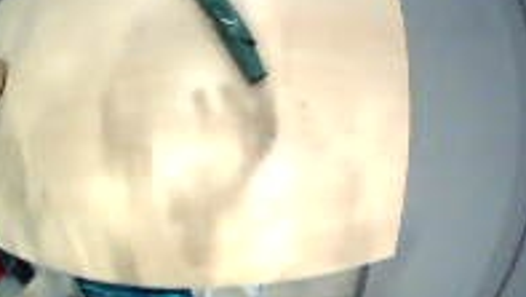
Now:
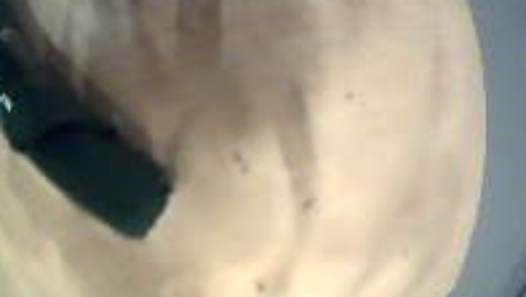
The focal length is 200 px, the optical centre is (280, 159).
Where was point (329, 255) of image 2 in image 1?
[306, 135]
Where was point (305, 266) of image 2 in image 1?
[295, 134]
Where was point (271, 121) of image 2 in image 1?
[300, 74]
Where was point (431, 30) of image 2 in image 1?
[371, 66]
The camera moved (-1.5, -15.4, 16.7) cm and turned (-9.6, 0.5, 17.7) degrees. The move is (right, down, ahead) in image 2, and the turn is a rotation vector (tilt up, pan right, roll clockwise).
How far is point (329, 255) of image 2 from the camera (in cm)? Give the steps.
Same point in image 1: (306, 135)
Lens distortion: too large to triangulate
Depth ≈ 11.8 cm
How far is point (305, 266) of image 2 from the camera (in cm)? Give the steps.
Same point in image 1: (295, 134)
Lens distortion: too large to triangulate
Depth ≈ 11.4 cm
